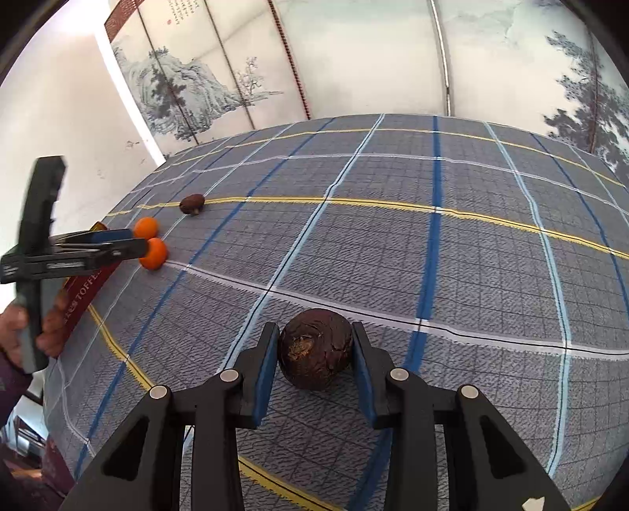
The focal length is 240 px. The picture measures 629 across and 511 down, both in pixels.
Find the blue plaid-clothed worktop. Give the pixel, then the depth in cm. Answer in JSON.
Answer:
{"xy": [393, 244], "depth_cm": 16.9}

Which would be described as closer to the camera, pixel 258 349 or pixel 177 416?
pixel 177 416

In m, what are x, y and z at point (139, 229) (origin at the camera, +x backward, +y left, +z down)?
(-0.270, 0.240, -0.051)

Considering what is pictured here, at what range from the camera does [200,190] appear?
351mm

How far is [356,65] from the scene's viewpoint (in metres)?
0.55

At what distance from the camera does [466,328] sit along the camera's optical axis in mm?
114

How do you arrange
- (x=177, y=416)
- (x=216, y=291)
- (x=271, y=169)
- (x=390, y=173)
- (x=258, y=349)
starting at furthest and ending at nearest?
1. (x=271, y=169)
2. (x=390, y=173)
3. (x=216, y=291)
4. (x=258, y=349)
5. (x=177, y=416)

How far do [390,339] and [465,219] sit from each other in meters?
0.12

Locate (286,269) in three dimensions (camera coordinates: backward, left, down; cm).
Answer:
(-18.0, 2.0, 0.2)

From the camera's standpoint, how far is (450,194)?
0.19 meters

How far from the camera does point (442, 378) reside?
100 mm

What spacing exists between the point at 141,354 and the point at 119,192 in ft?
6.22

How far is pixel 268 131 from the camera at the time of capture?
494 millimetres

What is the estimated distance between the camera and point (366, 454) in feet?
0.28

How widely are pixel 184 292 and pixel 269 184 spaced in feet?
0.55

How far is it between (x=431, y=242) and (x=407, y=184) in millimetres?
82

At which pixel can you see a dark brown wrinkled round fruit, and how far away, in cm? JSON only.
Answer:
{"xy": [317, 353], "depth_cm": 9.7}

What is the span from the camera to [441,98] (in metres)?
0.52

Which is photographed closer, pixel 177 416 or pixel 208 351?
pixel 177 416
